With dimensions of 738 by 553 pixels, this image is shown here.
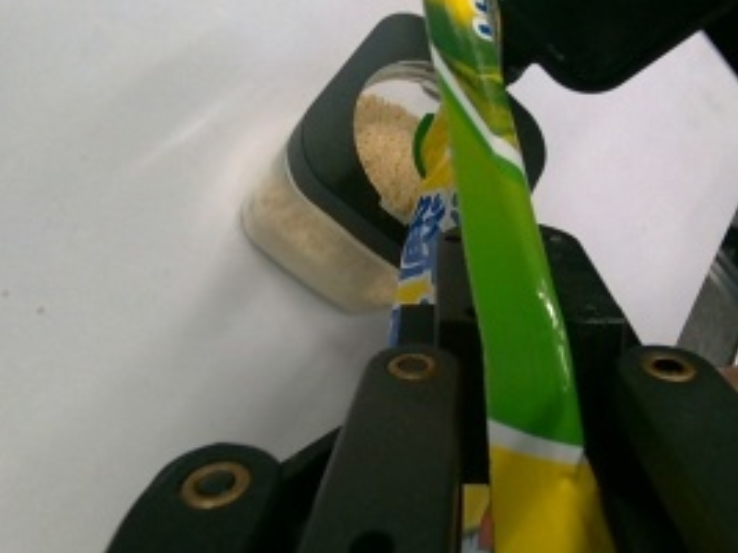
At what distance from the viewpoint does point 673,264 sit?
33.9 cm

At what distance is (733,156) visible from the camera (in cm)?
38.4

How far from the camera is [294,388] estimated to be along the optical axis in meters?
0.24

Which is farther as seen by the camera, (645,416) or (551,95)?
(551,95)

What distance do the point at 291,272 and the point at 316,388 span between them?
4.7 cm

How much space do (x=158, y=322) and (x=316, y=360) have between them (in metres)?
0.06

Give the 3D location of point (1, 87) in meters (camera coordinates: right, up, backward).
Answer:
(-0.124, 0.065, -0.219)

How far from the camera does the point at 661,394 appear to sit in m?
0.07

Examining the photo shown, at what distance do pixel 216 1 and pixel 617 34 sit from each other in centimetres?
16.5

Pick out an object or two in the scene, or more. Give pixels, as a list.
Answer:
- green-yellow film [521,349]

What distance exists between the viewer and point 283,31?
0.27 metres

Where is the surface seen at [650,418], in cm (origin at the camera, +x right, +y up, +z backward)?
(3.0, -1.5, -6.2)

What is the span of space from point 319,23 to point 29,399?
0.19m

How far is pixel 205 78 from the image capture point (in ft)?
0.81

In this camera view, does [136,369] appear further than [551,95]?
No

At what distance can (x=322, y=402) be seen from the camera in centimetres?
24.2

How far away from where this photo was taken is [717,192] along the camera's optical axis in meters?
0.37

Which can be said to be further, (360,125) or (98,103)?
(98,103)
